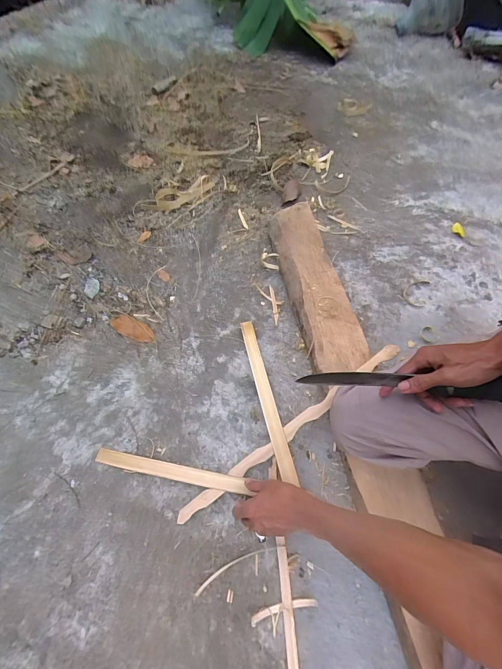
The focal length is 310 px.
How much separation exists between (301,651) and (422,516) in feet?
0.949

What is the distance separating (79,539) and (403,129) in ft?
4.858

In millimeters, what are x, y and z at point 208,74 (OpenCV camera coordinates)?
(-170, -1041, 1242)

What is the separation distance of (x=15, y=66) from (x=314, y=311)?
156.4 centimetres

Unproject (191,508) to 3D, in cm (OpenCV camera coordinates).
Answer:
(-11.1, 32.5, 57.9)

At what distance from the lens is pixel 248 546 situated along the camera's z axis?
0.555 meters

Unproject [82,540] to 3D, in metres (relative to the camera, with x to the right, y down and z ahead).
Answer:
(-0.307, 0.375, 0.565)

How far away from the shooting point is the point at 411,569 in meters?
0.278

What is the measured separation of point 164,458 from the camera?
62.4cm

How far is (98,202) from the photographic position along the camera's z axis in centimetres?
94.0

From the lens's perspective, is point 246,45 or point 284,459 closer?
point 284,459

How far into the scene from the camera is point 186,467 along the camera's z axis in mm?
603

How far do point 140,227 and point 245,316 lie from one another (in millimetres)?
416

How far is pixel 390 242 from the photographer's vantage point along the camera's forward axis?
0.856 meters

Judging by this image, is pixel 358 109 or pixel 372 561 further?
pixel 358 109

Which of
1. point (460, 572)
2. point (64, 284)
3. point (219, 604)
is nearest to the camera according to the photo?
point (460, 572)

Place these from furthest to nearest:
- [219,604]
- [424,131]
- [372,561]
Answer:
[424,131] > [219,604] > [372,561]

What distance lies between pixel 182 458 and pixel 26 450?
0.321m

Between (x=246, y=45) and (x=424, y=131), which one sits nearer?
(x=424, y=131)

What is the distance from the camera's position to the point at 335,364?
0.647 metres

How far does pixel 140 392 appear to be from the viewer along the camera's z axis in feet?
2.257

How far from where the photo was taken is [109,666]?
49.1cm

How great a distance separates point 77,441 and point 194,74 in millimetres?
1361
